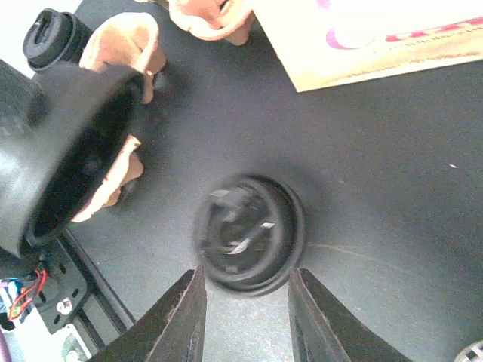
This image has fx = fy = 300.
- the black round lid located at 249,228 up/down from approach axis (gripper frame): 55 mm down
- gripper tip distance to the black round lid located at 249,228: 125 mm
